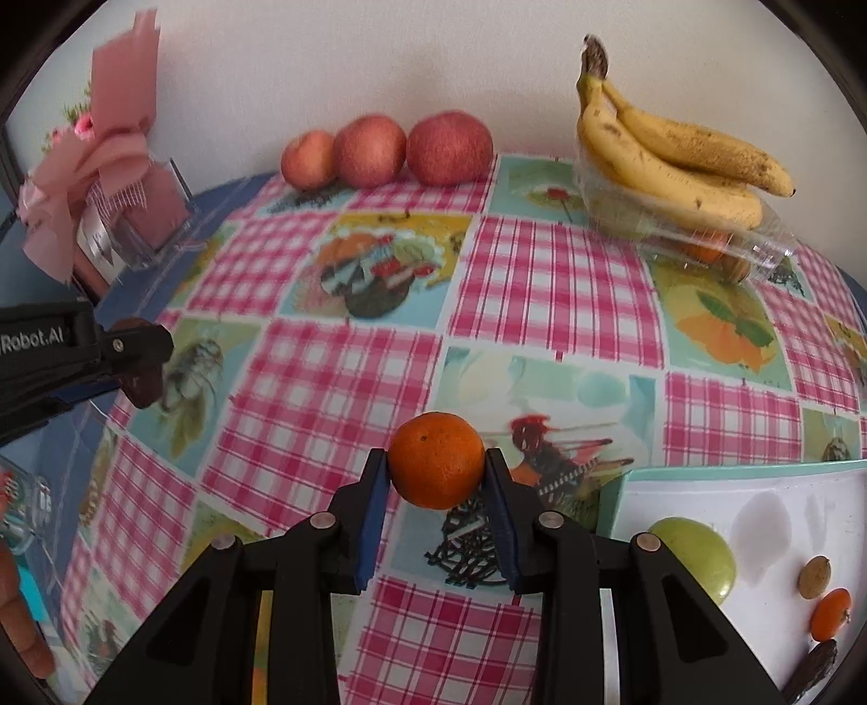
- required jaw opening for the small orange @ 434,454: 3.2 centimetres.
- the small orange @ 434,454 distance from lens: 10.5 centimetres.
